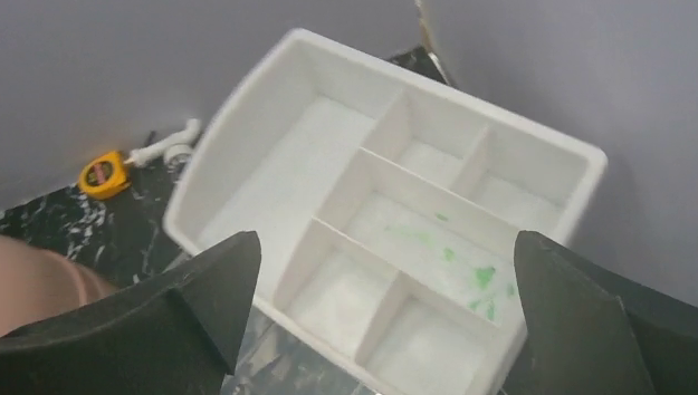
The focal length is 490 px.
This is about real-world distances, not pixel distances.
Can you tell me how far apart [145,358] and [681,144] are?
9.89 inches

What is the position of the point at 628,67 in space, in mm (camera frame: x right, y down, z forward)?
(146, -68, 237)

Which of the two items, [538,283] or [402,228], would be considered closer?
[538,283]

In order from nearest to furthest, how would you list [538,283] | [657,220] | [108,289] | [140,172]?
[538,283] < [657,220] < [108,289] < [140,172]

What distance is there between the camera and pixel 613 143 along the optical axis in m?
0.284

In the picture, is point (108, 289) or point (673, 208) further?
point (108, 289)

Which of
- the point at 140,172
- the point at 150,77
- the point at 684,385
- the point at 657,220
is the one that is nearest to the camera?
the point at 684,385

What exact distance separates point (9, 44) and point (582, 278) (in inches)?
23.33

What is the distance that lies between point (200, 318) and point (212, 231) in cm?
26.3

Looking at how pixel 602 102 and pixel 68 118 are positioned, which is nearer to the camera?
pixel 602 102

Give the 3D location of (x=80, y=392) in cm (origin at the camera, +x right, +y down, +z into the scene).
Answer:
(-3.5, 2.6, 6.8)

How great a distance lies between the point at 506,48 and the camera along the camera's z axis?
35.9cm

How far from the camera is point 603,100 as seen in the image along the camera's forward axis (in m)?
0.273

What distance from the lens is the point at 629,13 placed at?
217 millimetres

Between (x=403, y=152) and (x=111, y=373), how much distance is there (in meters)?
0.288

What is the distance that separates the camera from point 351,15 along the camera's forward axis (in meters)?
0.631

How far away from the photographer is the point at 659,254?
0.296 metres

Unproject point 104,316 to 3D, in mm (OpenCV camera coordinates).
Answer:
(-41, 20, 86)

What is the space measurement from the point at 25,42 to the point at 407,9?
1.461 ft

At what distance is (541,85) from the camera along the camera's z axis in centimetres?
33.7

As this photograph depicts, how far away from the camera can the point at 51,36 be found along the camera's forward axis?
518 mm

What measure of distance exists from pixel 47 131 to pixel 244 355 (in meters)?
0.357

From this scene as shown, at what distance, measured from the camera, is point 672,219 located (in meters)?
0.264
